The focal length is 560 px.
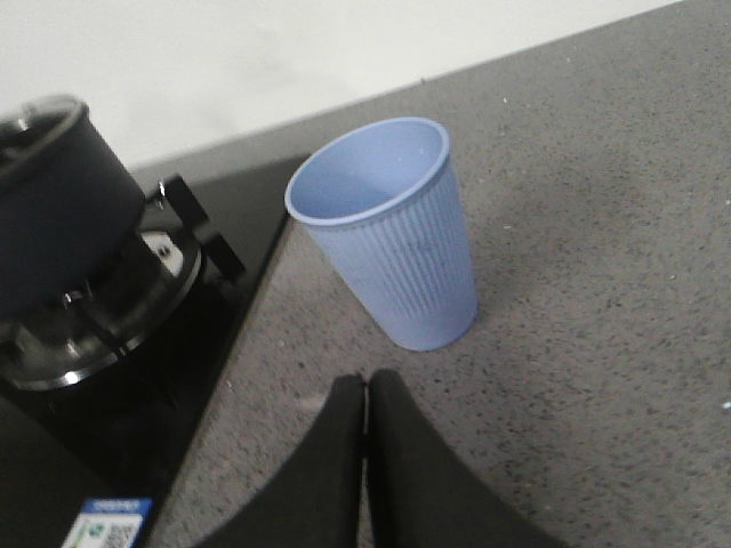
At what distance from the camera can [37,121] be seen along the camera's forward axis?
42.4 centimetres

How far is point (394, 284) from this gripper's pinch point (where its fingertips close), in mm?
146

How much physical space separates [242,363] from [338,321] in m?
0.067

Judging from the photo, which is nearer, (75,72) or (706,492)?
(706,492)

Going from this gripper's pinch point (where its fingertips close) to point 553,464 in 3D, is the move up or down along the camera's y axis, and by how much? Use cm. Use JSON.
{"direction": "down", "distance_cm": 5.2}

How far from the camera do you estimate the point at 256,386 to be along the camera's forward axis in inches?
13.16

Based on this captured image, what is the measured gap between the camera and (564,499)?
224mm

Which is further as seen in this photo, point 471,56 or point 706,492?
point 471,56

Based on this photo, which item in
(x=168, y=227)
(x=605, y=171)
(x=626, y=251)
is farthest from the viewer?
(x=168, y=227)

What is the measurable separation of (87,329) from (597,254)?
1.067ft

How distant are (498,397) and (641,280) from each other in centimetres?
9.7

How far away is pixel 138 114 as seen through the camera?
0.655 meters

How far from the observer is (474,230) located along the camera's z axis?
0.365 m

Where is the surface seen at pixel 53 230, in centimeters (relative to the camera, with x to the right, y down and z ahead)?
(-19.6, -2.0, 34.8)

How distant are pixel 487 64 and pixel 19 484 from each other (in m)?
0.495

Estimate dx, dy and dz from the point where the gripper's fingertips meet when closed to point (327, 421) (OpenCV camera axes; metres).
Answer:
(-0.008, -0.006, -0.026)

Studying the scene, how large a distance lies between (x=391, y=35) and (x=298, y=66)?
10.3cm

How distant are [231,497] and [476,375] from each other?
0.452 ft

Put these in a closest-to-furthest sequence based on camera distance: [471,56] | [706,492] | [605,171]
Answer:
[706,492] < [605,171] < [471,56]

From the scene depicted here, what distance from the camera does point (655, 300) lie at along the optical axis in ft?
0.901

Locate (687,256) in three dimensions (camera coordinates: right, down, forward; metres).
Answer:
(0.161, -0.003, 0.287)

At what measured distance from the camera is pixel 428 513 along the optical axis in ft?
0.219

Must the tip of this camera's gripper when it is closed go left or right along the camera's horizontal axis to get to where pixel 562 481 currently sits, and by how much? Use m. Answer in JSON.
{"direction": "right", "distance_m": 0.077}

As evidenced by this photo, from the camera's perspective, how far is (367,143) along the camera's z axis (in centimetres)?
29.1

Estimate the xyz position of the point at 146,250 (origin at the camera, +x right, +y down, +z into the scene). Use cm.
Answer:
(-17.8, -0.9, 44.9)

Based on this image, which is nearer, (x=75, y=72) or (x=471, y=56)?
(x=471, y=56)

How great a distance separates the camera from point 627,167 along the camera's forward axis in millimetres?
354
